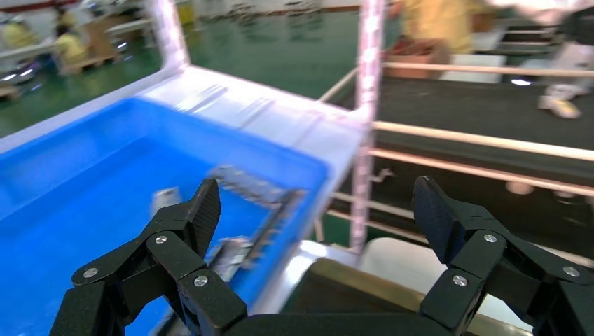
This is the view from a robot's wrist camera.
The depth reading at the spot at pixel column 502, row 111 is 120.0 cm.
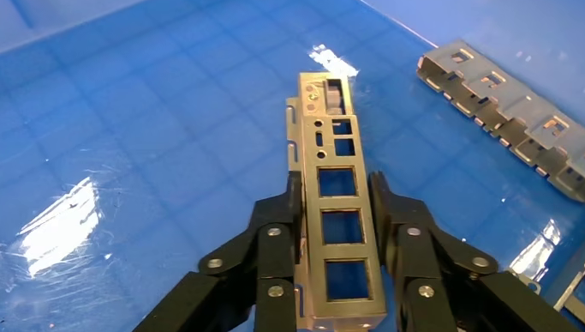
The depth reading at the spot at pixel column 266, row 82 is 21.8 cm.
